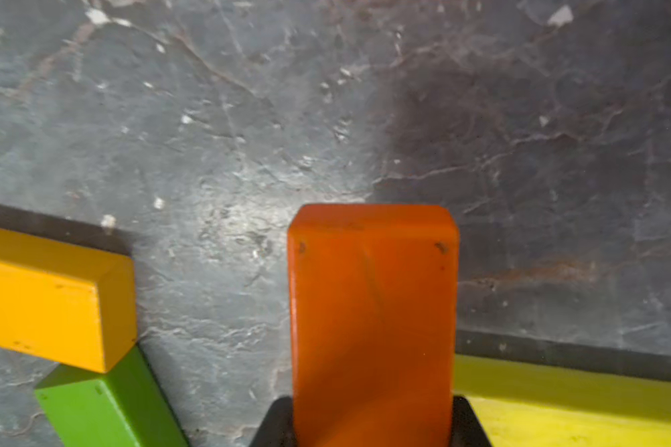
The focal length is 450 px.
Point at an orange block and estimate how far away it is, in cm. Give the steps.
Pixel: (369, 255)
Edge pixels: (294, 398), (451, 398)
Size in pixels = 451 - 294 = 157 px
Real size ≈ 3.1 cm
Depth = focal length * real size / size in pixels = 450 * 3.1 / 157 = 8.9 cm
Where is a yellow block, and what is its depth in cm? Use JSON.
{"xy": [21, 292], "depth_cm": 12.7}
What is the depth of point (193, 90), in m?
0.12
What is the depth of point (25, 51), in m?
0.12
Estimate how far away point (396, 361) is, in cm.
8.7
